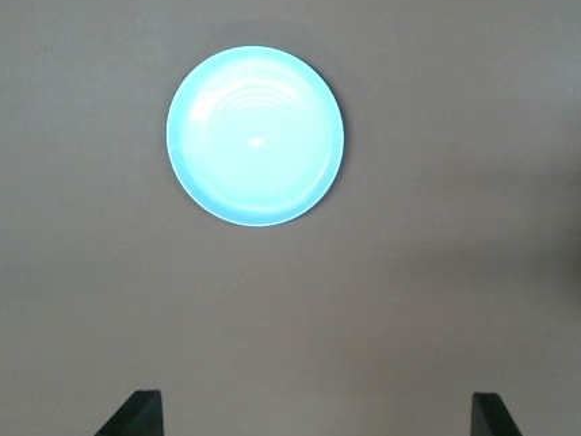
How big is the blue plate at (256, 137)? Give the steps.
True span: about 18.5 cm
Edges: (255, 46), (255, 225)
Span in pixels = 225 - 46 = 179 px
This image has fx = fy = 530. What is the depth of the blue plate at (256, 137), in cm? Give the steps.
Depth = focal length * true span / span in pixels = 530 * 18.5 / 179 = 54.8 cm
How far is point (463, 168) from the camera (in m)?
0.564
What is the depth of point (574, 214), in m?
0.571
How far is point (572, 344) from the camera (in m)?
0.599
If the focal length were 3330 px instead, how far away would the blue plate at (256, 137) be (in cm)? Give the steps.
Depth = focal length * true span / span in pixels = 3330 * 18.5 / 179 = 344.2 cm
